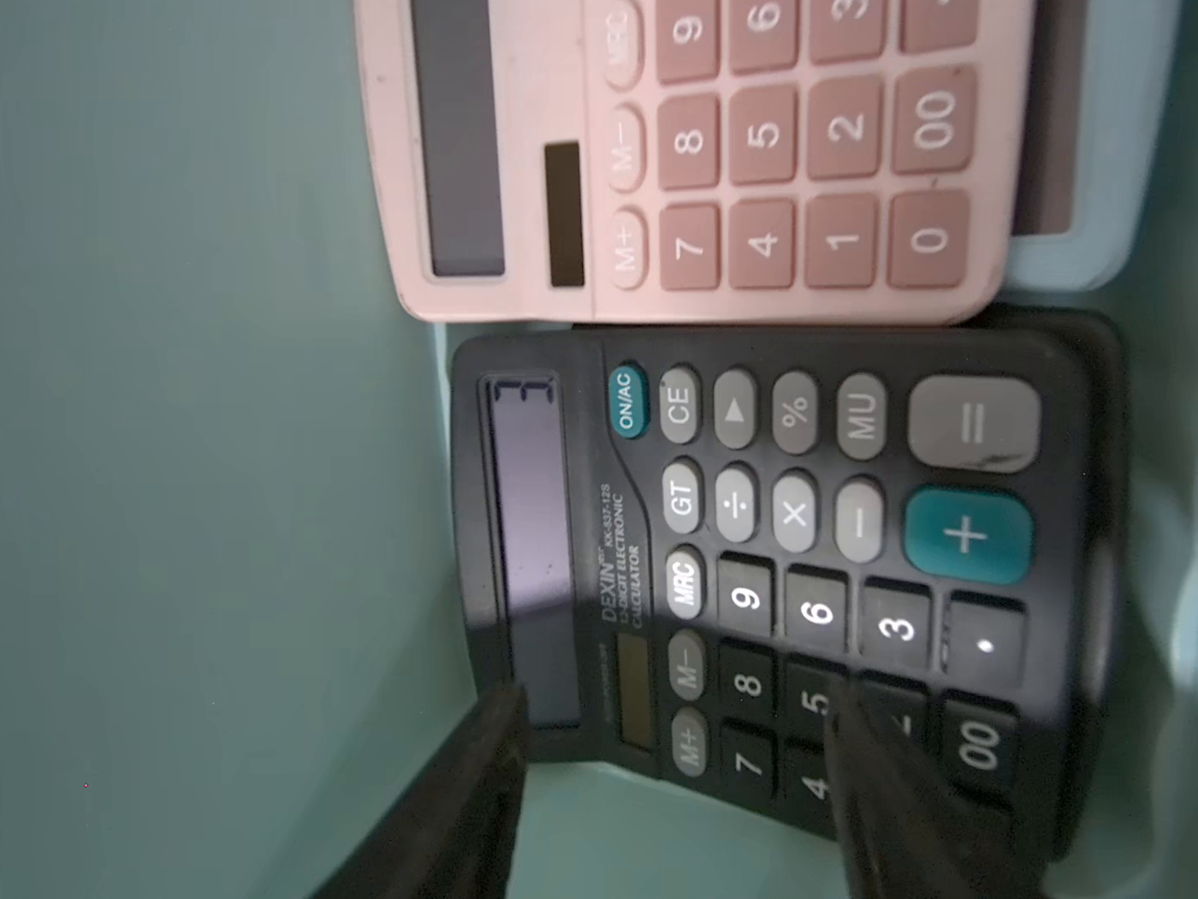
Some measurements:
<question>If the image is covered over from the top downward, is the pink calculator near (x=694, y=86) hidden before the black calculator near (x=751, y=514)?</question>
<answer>yes</answer>
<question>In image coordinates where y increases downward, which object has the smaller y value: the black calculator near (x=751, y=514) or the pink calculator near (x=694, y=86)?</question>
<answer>the pink calculator</answer>
